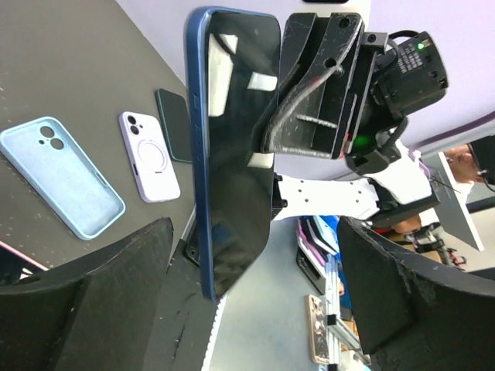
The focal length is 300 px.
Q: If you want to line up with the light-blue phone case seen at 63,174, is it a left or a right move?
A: Left.
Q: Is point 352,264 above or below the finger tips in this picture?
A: Below.
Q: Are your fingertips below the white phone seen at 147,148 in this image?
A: Yes.
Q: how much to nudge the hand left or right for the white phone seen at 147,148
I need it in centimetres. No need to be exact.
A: 17 centimetres to the left.
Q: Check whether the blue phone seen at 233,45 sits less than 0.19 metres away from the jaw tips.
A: Yes.
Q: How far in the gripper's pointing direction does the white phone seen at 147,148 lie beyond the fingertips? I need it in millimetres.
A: 277 millimetres.
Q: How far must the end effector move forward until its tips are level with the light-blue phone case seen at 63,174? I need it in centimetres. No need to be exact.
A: 16 centimetres.
